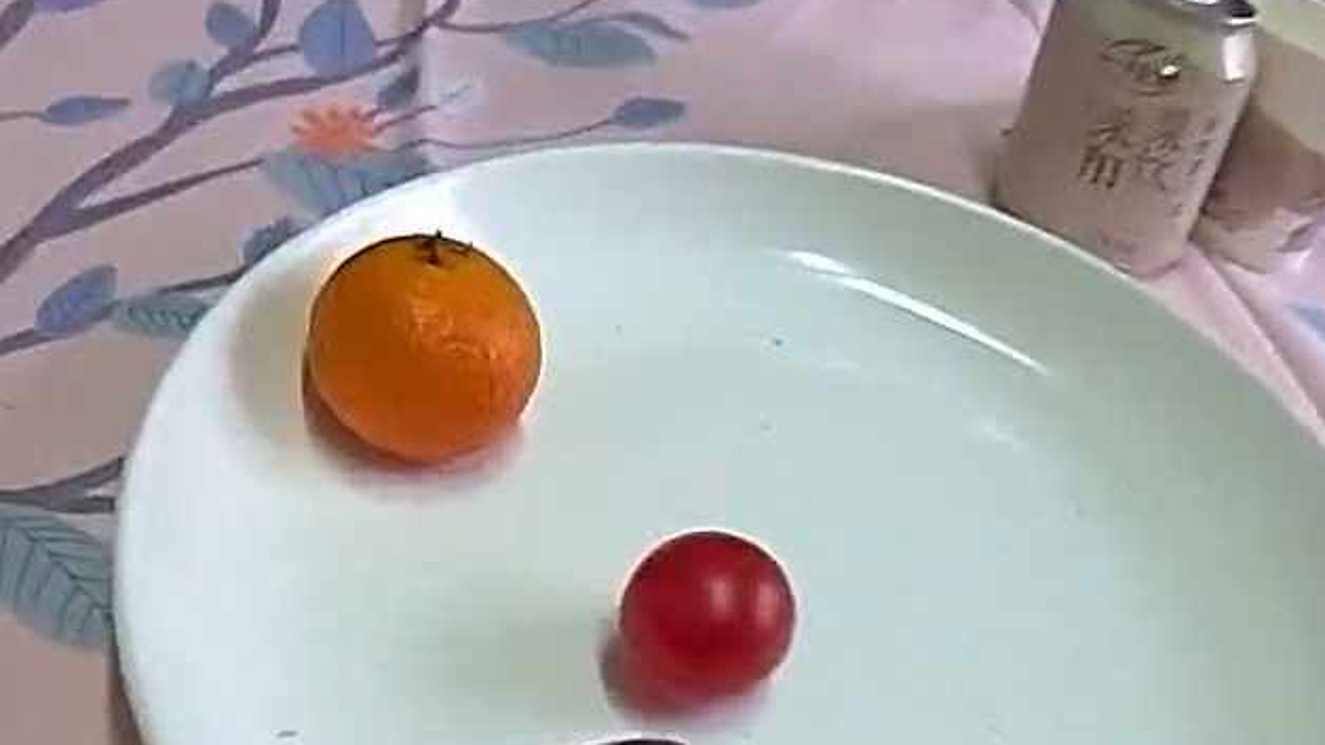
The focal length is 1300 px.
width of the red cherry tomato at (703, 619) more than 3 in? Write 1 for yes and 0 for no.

0

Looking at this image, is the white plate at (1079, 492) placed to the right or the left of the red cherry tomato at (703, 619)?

right

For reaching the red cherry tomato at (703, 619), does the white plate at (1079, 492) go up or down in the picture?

down

